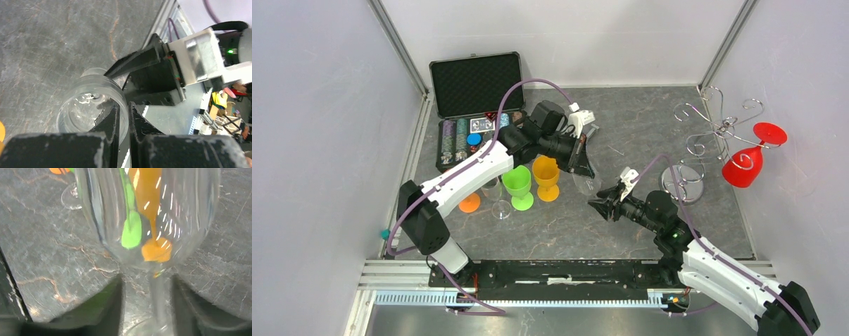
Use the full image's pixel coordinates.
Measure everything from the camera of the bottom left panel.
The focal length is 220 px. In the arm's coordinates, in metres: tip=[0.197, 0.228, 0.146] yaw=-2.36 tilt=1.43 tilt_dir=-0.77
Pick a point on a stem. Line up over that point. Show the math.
Stem: pixel (158, 300)
Going straight down, the gripper lands at: (167, 324)
Gap right in the image ≈ -0.010 m
Gap up in the image ≈ 0.031 m
Image right, in the arm's axes = (cos(yaw), sin(yaw)) = (cos(-2.36), sin(-2.36)) = (-0.710, -0.704)
Image up, in the arm's axes = (-sin(yaw), cos(yaw)) = (0.704, -0.710)
Move = gap right × image right + gap up × image up = -0.010 × (-0.710, -0.704) + 0.031 × (0.704, -0.710) = (0.029, -0.015) m
Target = tip + move = (0.197, 0.228) + (0.029, -0.015) = (0.226, 0.213) m
Distance to move = √(0.029² + (-0.015)²) = 0.033 m
Lined up before the move (within 0.02 m)? 0.033 ≥ 0.02, so no
